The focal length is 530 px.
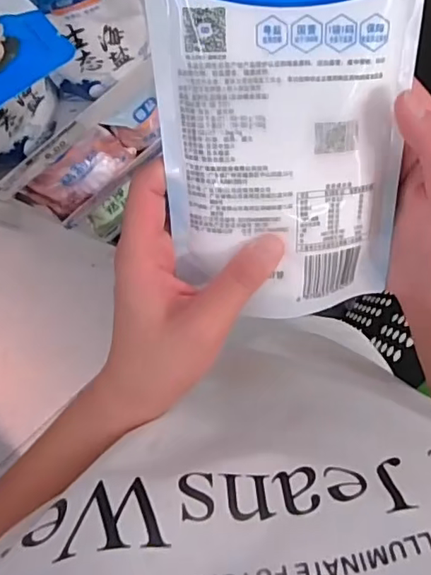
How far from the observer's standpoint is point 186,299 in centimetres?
25.2

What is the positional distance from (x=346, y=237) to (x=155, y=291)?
0.09 m

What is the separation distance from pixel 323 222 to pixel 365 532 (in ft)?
0.42

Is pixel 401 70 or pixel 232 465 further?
pixel 232 465

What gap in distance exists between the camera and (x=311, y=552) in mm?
207

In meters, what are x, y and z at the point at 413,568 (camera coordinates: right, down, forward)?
(0.071, 0.098, 0.195)

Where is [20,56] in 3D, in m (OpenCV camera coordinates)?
(-0.083, -0.100, 0.228)

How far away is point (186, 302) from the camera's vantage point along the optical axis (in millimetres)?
251

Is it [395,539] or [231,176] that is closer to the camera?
[395,539]

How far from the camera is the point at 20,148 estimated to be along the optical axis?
20.25 inches

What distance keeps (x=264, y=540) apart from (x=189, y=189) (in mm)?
146

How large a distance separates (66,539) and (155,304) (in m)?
0.10

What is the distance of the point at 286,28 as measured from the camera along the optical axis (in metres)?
0.20

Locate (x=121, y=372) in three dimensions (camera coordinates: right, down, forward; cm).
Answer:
(-4.3, 3.8, 26.3)

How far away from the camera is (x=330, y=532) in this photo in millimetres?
213

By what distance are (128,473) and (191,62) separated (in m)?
0.17

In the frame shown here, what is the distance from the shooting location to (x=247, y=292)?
24.9 centimetres

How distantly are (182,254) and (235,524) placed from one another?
0.12m

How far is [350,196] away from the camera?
24.2cm

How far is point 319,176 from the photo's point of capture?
0.23 meters
